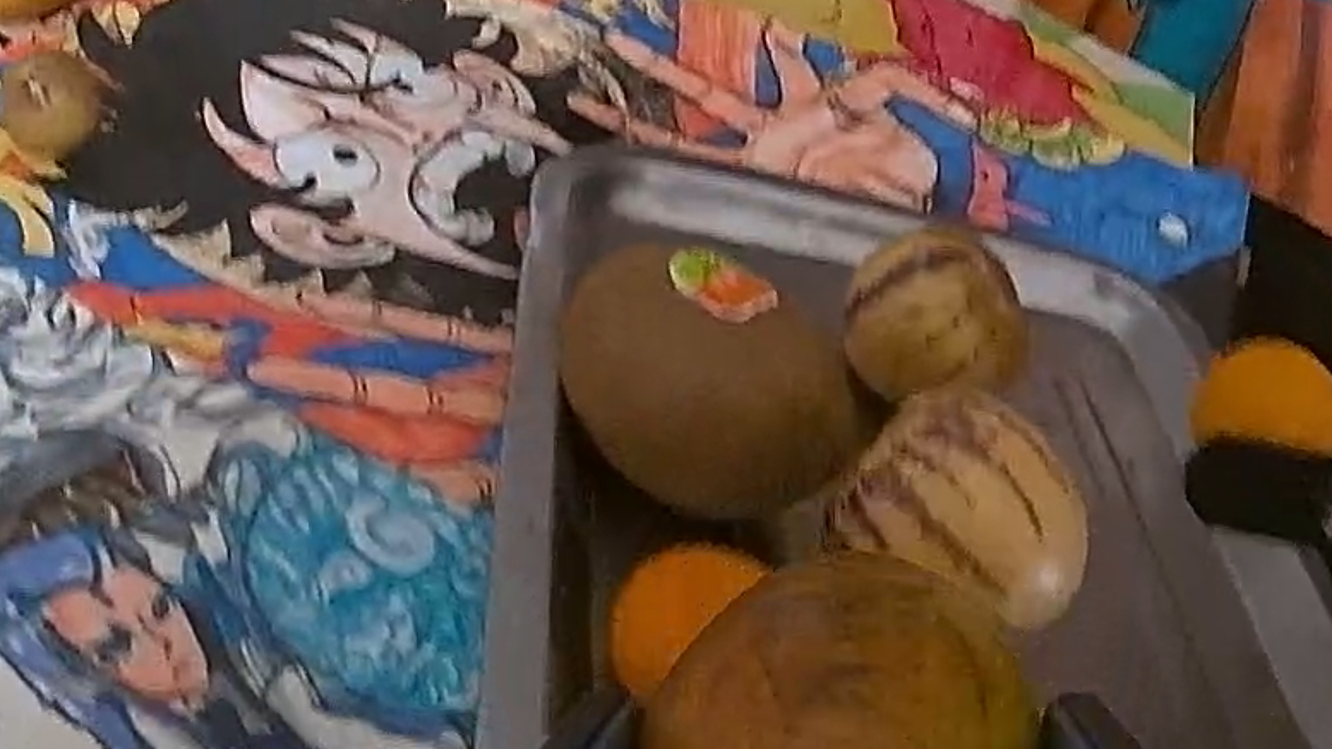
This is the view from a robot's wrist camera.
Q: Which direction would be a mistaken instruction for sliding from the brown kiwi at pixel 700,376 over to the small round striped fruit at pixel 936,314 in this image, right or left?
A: left
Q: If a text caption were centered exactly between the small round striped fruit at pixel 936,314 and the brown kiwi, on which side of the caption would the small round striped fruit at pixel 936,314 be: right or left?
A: right
